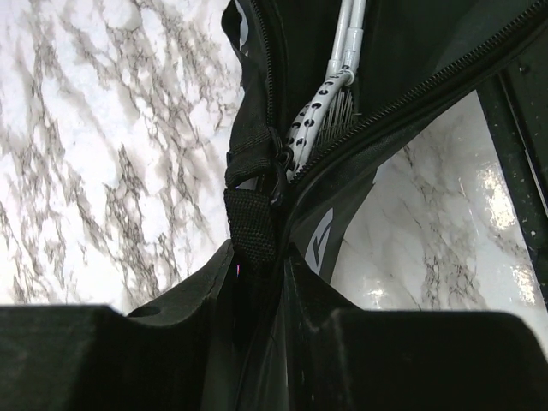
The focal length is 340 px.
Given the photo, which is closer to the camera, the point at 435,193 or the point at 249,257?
the point at 249,257

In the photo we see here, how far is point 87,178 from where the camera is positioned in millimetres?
435

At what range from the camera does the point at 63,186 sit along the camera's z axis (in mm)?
451

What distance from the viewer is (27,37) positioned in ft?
1.513

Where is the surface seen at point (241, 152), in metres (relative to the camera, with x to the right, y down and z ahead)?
(-0.014, -0.024, 0.141)

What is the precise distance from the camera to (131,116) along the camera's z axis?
0.407 metres

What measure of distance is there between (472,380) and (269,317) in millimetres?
106

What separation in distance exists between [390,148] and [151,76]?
34.3cm

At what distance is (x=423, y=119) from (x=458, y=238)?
19.5 centimetres

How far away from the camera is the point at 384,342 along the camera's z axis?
0.105 feet

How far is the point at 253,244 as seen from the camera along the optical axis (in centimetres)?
13.1

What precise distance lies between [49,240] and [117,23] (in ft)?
0.996

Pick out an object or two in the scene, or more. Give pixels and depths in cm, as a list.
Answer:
- strap (252,214): 13.0 cm

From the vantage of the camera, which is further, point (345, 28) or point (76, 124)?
point (76, 124)

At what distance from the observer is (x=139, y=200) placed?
408 millimetres

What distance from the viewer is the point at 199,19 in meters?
0.369

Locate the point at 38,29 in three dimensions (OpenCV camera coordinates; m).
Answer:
(-0.324, -0.246, 0.453)

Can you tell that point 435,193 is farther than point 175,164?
No
